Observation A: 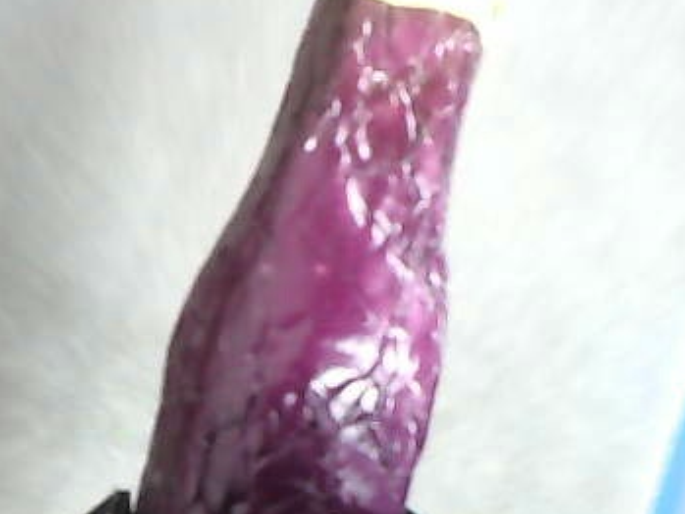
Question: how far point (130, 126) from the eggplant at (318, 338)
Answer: 6.9 inches.

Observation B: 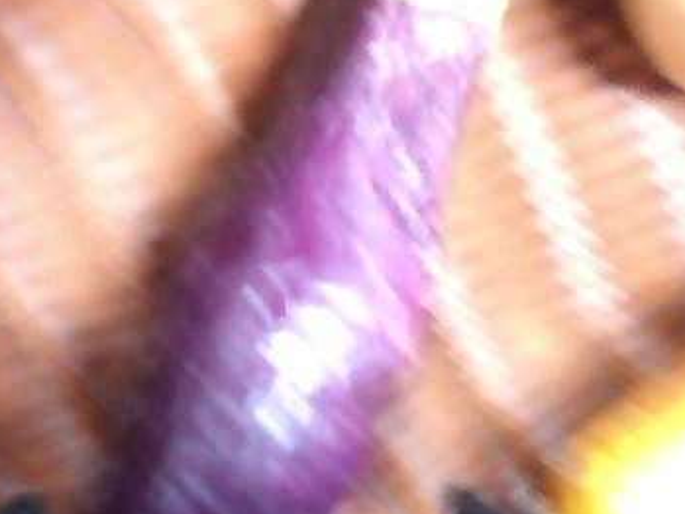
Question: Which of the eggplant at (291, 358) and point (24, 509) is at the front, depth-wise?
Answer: Point (24, 509).

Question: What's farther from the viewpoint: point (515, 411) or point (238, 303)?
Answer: Point (515, 411).

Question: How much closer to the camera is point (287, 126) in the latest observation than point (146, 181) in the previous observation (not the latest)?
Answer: 3.5 inches.

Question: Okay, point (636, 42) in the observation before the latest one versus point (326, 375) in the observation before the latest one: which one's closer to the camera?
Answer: Point (326, 375) in the observation before the latest one.

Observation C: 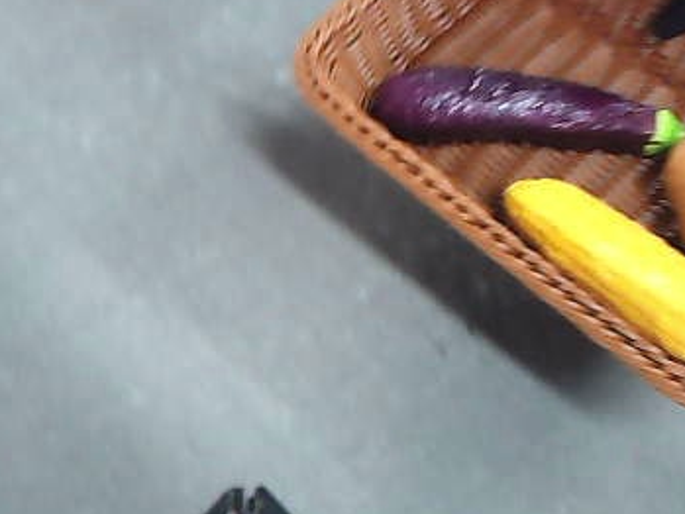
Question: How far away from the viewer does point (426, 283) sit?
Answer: 22.6 inches.

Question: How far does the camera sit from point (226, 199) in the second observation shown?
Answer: 6.8 inches.

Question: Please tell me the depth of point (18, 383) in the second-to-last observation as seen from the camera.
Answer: 6.3 inches.

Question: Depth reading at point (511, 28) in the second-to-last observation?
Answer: 7.2 inches.

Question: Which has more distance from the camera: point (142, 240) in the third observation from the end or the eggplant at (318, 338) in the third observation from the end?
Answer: Point (142, 240) in the third observation from the end.

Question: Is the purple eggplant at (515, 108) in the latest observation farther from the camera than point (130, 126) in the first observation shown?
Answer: Yes.

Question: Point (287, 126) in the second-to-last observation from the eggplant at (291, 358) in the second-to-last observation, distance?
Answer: 1.8 inches.

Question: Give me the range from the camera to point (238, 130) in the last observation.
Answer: 25.8 inches.

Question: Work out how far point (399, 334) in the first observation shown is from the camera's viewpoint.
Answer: 3.9 inches.

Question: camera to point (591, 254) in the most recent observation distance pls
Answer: 18.3 inches.

